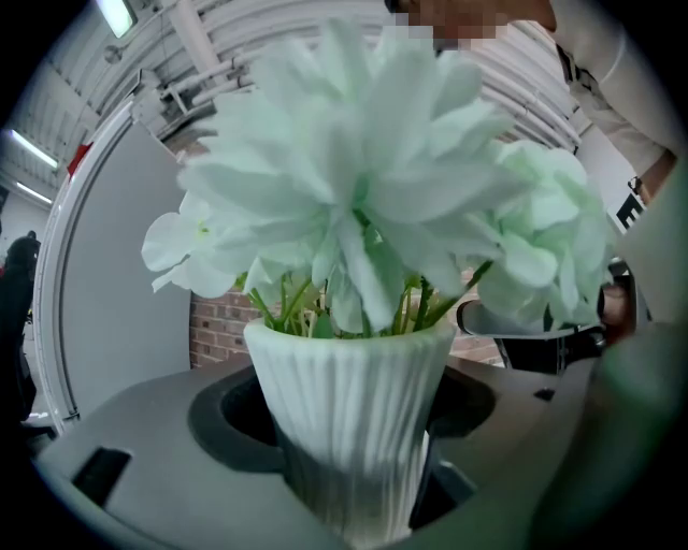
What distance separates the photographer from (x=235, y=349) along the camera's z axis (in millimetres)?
546

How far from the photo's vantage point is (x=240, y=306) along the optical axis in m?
0.578

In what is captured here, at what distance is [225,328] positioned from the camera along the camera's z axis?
0.561 m

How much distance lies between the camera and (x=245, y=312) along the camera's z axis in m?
0.574

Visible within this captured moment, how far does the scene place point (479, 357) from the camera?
1.745 feet

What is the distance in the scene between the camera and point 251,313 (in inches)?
22.57

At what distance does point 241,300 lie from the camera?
22.92 inches

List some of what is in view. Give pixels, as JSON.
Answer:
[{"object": "ribbed white pot", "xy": [350, 407]}]

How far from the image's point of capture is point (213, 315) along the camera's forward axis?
570 mm
